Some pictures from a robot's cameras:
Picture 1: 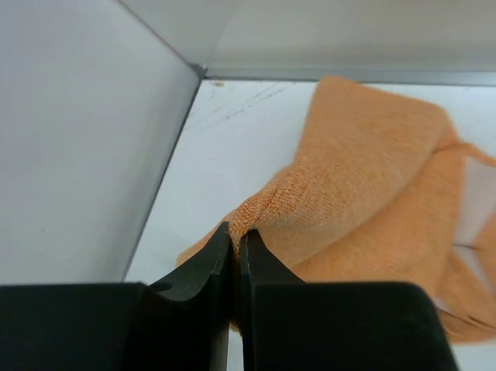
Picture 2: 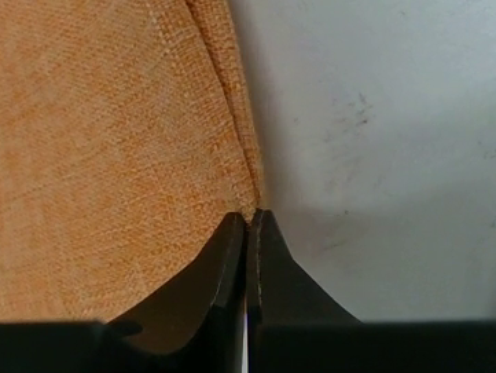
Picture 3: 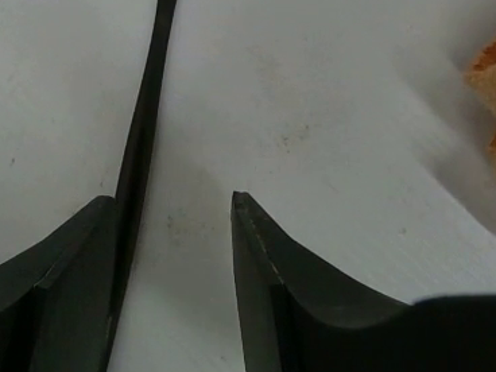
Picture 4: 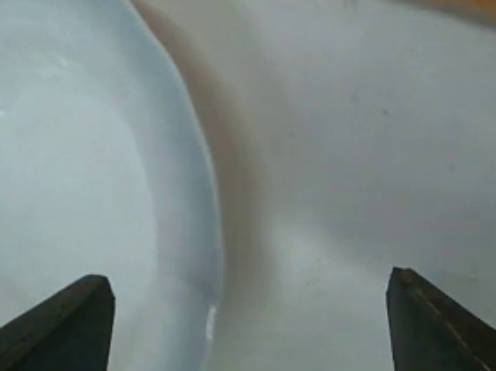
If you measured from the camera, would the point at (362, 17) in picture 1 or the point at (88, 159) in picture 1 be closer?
The point at (362, 17) in picture 1 is closest.

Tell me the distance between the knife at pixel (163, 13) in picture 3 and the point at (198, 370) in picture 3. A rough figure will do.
About 0.12 metres apart.

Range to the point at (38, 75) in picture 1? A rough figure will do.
It's roughly 0.51 metres from the lens.

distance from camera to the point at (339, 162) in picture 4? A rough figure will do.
Its depth is about 0.20 metres.

